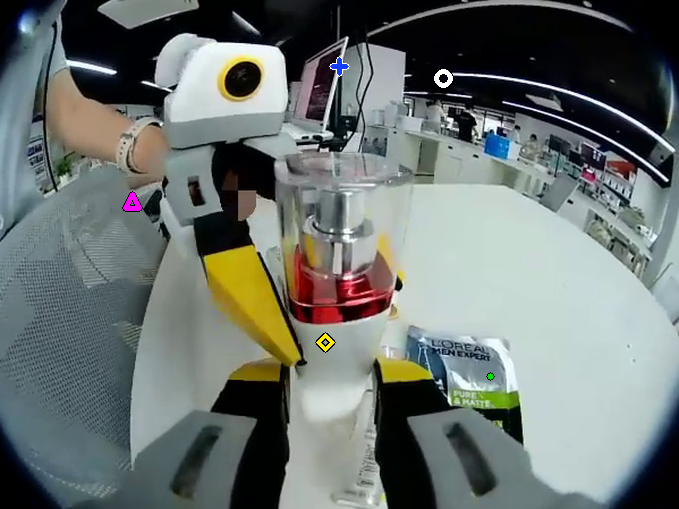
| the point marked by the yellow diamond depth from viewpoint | 8 cm |
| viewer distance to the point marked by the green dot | 16 cm |
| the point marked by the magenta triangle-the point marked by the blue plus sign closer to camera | the point marked by the magenta triangle |
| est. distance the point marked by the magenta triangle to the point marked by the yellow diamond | 40 cm |
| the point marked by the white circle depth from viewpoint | 401 cm |
